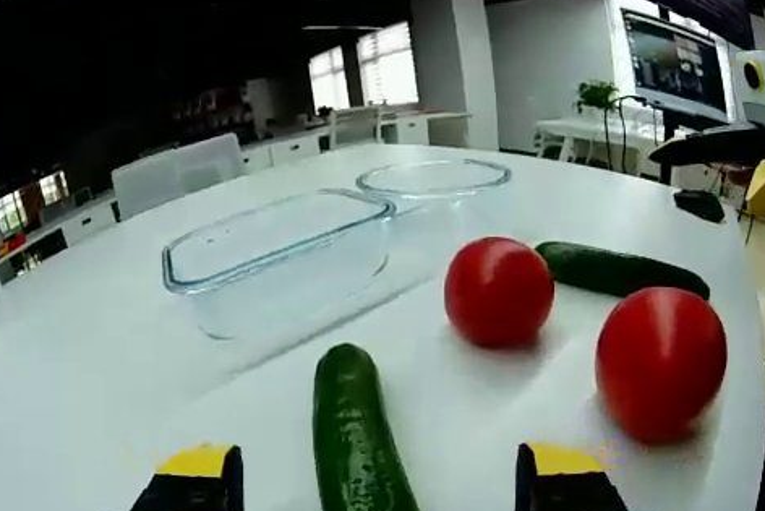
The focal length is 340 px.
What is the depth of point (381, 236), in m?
0.28
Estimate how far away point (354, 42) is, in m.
4.10
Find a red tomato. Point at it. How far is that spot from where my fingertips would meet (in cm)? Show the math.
Where the fingertips would meet: at (370, 411), depth: about 12.4 cm
Red tomato: at (498, 278), depth: about 17.7 cm
Forward = object depth - fingertip depth = 17.7 - 12.4 = 5.3 cm
Right of the fingertips: about 6.8 cm
Down from the fingertips: about -5.1 cm
Total distance = sqrt(forward^2 + right^2 + down^2) = sqrt(5.3^2 + 6.8^2 + (-5.1)^2) = 10.0 cm
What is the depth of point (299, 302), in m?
0.28
